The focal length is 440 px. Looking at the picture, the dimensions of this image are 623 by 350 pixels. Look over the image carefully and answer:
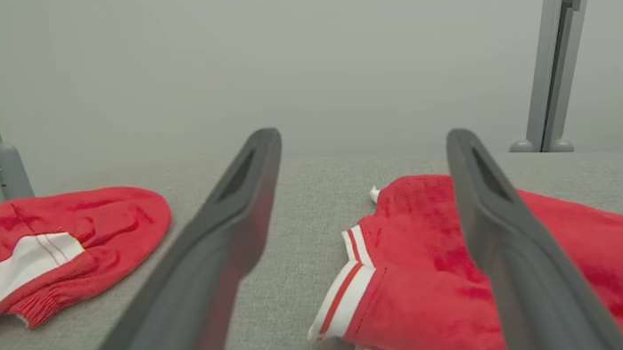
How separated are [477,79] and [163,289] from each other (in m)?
0.698

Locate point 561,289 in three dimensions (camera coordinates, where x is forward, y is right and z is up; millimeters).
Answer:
(63, 37, -17)

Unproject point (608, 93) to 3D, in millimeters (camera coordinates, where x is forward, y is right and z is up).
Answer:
(655, 496, 131)

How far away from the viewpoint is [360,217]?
0.362 meters

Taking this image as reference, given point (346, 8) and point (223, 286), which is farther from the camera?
point (346, 8)

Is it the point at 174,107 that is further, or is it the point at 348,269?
the point at 174,107

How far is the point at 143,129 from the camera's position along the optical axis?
0.827 meters

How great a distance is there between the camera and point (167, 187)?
0.458m

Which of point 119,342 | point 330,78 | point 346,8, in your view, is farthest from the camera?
point 330,78

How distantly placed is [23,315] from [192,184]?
18.6cm

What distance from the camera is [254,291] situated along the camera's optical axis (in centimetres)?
30.7

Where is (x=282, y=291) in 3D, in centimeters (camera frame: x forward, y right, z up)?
(30.3, -1.7, -7.5)

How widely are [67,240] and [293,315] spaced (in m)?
0.166

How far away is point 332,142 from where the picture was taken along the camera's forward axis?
0.781m

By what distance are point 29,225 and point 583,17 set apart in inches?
29.09

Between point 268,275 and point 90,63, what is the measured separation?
2.064ft

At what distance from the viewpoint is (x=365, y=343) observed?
0.772ft

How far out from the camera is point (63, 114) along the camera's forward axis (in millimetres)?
838

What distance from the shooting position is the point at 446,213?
0.996ft

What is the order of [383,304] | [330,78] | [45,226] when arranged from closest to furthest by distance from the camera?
[383,304], [45,226], [330,78]

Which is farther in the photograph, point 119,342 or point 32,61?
point 32,61

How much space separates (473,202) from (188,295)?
0.051 m

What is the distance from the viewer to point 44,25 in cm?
75.4
